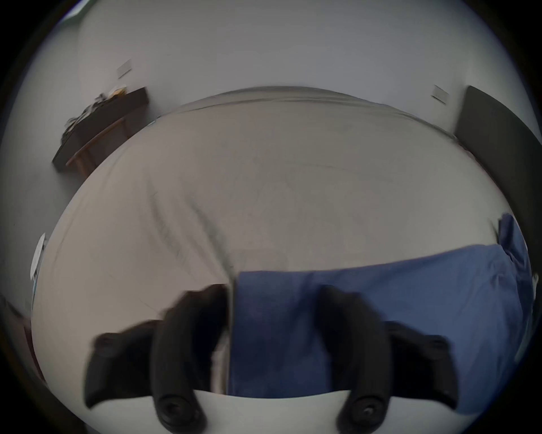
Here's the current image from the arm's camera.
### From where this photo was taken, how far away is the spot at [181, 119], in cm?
Maybe 47.6 cm.

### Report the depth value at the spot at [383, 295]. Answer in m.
The depth is 0.111 m.

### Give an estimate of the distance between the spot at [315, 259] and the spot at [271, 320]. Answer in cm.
Straight line: 6.1 cm.

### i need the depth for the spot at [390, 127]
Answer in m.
The spot at [390, 127] sits about 0.361 m away.

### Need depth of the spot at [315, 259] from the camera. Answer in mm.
The depth is 127 mm.

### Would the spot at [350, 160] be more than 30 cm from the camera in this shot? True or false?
False.

